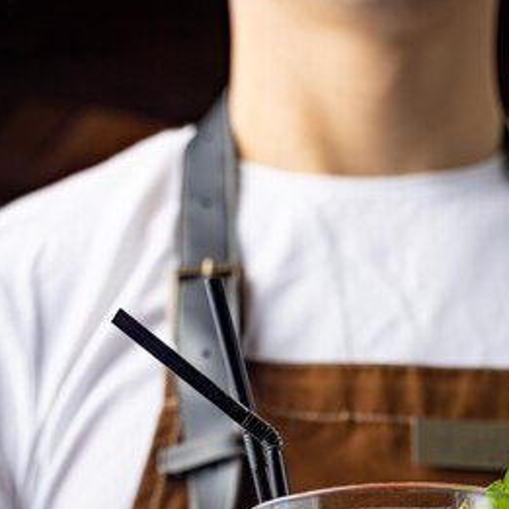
Edge to edge, how wide is the black drinking straw located at [238, 379]? Answer in centimeters. About 0.5 centimetres.
Need depth of the green garnish located at [506, 496] from the camera. Answer in centimeters. About 73.3 centimetres.
Give the depth of the black drinking straw located at [238, 379] relative to the camera. Answer in centimeters. About 77.0 centimetres.
